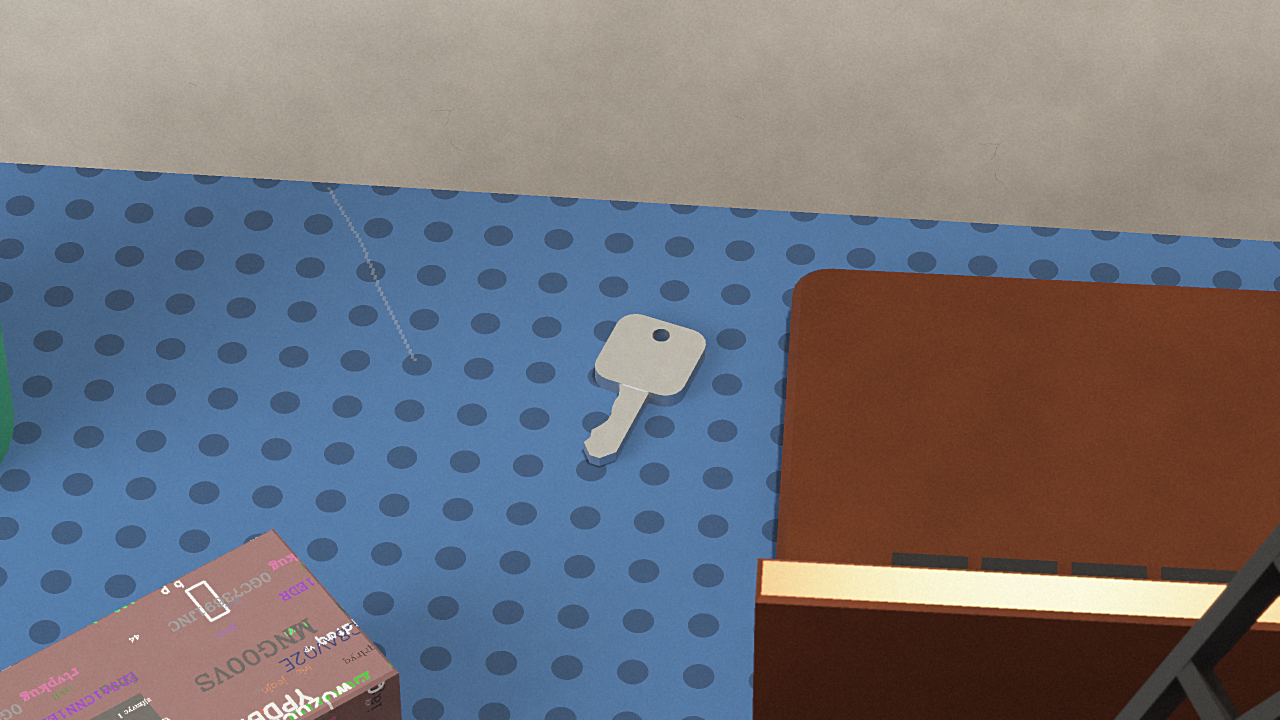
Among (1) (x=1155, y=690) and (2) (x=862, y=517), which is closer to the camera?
(1) (x=1155, y=690)

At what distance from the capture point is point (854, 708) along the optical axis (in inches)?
28.95

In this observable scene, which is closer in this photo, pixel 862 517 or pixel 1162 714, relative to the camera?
pixel 1162 714

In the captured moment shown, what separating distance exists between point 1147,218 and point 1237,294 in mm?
230

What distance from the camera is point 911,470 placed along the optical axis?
969 millimetres

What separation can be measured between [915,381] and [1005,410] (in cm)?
2.1

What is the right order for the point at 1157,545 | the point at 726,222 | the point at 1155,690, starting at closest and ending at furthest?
the point at 1155,690 → the point at 1157,545 → the point at 726,222

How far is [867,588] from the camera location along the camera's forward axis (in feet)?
2.315

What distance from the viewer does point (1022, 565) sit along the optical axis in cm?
95.0

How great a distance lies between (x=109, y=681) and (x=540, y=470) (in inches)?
5.08

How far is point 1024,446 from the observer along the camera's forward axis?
974 millimetres

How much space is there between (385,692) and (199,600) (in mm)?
44

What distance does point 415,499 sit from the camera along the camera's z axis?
98.0cm

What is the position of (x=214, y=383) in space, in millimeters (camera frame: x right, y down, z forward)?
(-95, 5, 1003)

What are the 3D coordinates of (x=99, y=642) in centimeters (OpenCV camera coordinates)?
(-10.9, 5.7, 90.3)

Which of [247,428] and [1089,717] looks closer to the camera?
[1089,717]

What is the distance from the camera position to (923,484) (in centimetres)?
96.7

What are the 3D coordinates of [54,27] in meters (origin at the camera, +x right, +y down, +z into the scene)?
(-0.159, -0.090, 1.215)

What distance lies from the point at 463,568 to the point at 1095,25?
0.299 meters

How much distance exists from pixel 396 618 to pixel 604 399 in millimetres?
77

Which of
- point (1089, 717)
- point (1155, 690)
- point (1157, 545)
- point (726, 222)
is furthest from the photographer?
point (726, 222)

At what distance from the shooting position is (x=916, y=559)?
37.43 inches

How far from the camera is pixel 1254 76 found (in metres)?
1.191
